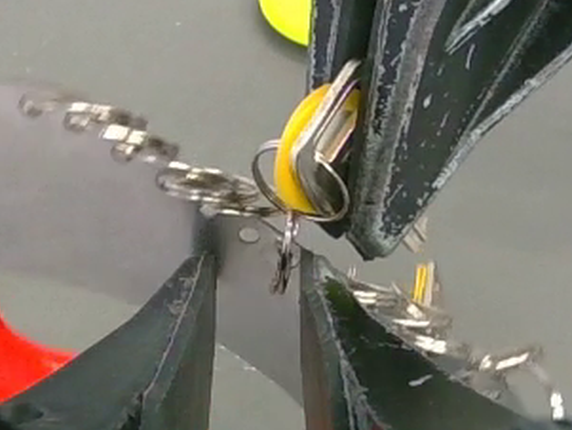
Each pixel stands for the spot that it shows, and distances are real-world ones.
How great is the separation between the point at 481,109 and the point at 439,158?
0.041ft

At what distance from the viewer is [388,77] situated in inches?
4.46

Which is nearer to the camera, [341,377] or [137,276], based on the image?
[341,377]

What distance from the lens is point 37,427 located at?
6.8 cm

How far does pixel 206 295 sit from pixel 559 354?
0.362 metres

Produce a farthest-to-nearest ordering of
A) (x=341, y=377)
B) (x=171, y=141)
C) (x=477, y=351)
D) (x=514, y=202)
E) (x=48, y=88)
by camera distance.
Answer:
(x=48, y=88)
(x=171, y=141)
(x=514, y=202)
(x=477, y=351)
(x=341, y=377)

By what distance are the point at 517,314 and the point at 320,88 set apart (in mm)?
367

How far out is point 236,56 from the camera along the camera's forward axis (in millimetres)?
605

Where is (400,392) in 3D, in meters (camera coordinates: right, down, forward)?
(0.013, 0.020, 0.084)

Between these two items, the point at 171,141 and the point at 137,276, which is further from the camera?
the point at 171,141

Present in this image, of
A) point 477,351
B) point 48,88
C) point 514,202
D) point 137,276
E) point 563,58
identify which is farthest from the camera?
point 48,88

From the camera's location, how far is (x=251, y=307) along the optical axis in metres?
0.158

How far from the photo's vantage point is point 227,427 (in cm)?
43.1

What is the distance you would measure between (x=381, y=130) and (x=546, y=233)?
1.302ft

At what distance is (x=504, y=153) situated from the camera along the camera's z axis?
522 mm

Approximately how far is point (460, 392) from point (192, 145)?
1.586ft

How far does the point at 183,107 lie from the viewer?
57.8 cm

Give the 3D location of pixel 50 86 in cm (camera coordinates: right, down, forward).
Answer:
(-19.8, -10.8, 60.9)

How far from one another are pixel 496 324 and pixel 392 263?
7.3 centimetres

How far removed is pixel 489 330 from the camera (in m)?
0.450

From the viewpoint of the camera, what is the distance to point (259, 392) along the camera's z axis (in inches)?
17.33

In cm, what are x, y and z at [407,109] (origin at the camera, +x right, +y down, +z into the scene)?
(1.9, -1.6, 11.5)

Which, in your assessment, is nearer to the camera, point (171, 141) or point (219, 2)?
point (171, 141)
